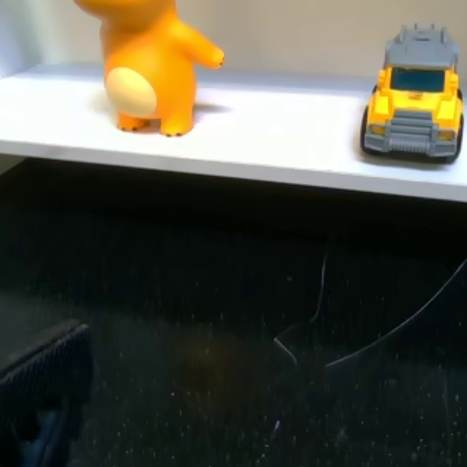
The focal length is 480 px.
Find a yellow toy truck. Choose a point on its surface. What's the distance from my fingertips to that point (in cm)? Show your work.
Where the fingertips would meet: at (296, 387), depth ≈ 9.6 cm
Yellow toy truck: at (415, 120), depth ≈ 28.0 cm
Ahead = object depth - fingertip depth = 28.0 - 9.6 = 18.4 cm
Right of the fingertips ≈ 7.0 cm
Down from the fingertips ≈ -8.9 cm
Distance = sqrt(ahead^2 + right^2 + down^2) = sqrt(18.4^2 + 7.0^2 + (-8.9)^2) = 21.6 cm
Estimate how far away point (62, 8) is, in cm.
50.9
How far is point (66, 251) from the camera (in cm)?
39.1
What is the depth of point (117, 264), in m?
0.374
